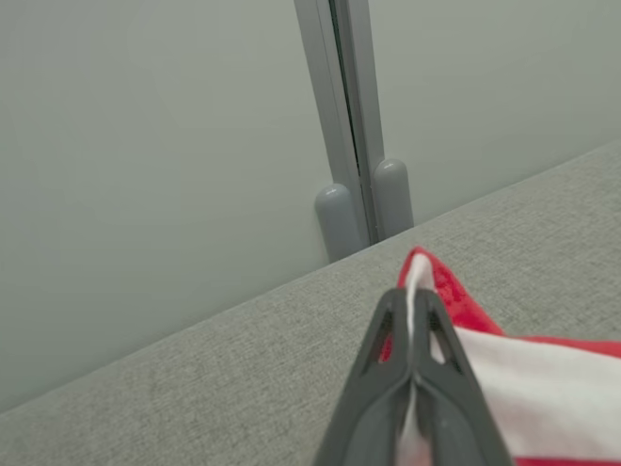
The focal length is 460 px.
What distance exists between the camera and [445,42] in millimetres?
420

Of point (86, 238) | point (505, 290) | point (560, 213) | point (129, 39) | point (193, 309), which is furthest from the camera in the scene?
point (193, 309)

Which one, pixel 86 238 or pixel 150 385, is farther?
pixel 86 238

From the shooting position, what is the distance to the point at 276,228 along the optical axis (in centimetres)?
45.5

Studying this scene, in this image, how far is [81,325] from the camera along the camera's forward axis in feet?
1.402

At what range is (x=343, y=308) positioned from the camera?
0.188m

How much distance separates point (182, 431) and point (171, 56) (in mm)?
265

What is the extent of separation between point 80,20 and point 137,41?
0.106ft

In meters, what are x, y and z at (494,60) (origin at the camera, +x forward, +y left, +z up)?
(0.448, -0.184, 0.176)

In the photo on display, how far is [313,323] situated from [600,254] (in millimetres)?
119

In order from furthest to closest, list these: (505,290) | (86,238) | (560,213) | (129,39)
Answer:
(86,238) → (129,39) → (560,213) → (505,290)

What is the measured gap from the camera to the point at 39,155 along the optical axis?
1.141 feet

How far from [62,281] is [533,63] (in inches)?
18.92

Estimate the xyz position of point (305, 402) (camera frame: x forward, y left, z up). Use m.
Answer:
(0.152, 0.001, -0.054)

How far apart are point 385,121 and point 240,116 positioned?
0.140m

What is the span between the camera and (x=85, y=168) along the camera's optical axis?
36.3 cm

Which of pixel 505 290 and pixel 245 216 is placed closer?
pixel 505 290

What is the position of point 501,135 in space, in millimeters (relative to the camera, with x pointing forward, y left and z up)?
(509, -218, 114)

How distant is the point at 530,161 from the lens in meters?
0.549

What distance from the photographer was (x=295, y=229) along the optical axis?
18.23 inches

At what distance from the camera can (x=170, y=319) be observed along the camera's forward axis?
1.503ft

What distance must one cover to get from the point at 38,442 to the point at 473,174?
47.4 cm

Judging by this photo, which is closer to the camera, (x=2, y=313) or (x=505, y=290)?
(x=505, y=290)
